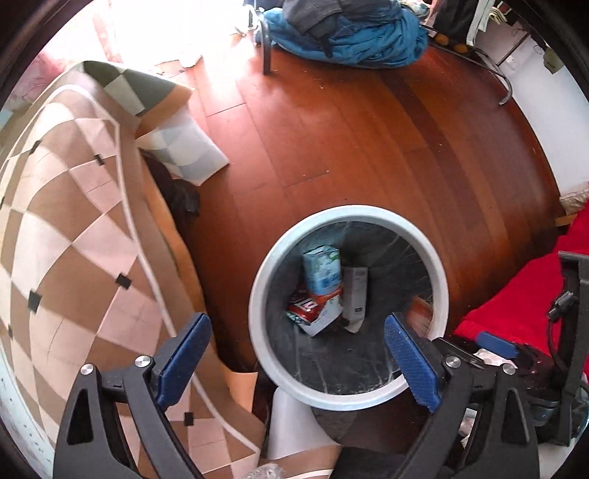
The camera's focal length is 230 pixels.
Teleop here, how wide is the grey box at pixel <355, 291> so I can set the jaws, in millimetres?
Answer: Around 48 millimetres across.
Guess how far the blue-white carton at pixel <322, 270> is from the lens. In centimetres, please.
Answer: That's 38.1 centimetres.
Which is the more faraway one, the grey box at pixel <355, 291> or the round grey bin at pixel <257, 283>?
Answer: That would be the grey box.
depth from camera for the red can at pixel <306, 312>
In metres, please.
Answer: Around 0.393 metres.
